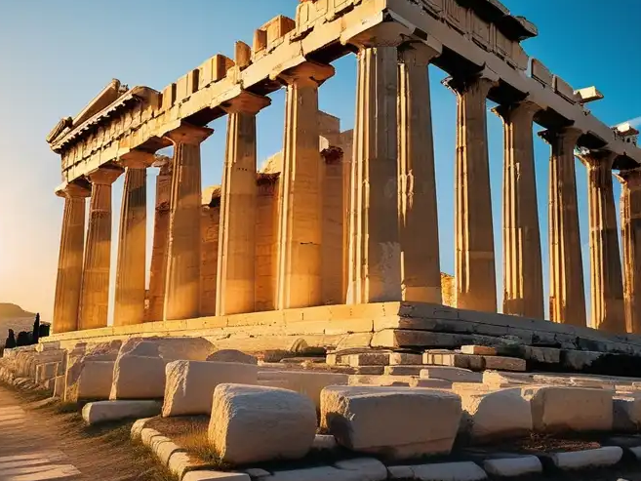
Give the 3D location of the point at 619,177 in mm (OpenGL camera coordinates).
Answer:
(12081, 2583, -25575)

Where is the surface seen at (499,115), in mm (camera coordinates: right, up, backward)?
(5597, 3937, -19646)

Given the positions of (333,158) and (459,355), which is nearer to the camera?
(459,355)

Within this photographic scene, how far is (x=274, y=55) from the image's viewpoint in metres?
17.5

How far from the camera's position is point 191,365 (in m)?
6.03

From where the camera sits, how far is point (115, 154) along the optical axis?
25.2 meters

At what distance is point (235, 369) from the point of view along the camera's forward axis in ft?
20.2

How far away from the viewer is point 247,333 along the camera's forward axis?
16.1 m

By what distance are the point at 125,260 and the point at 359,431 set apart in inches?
832

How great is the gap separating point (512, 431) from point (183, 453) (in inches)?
112

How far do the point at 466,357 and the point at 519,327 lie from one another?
5.27 m

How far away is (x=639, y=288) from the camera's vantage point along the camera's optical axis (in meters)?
23.6

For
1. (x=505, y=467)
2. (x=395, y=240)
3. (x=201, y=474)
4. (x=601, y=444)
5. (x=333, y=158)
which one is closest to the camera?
(x=201, y=474)

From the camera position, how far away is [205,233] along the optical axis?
2715 cm

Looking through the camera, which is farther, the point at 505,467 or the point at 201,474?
the point at 505,467

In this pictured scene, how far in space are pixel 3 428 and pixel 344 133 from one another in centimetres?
1671

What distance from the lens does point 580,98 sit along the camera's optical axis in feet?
70.8

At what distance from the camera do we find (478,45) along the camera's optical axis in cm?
1730

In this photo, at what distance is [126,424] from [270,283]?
16.6 m

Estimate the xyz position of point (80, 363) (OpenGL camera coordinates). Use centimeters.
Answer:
(-350, -179, -883)

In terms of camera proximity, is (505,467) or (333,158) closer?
(505,467)

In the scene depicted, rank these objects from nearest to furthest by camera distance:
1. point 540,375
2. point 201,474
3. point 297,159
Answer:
point 201,474
point 540,375
point 297,159

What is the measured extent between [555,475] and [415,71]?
12010 millimetres
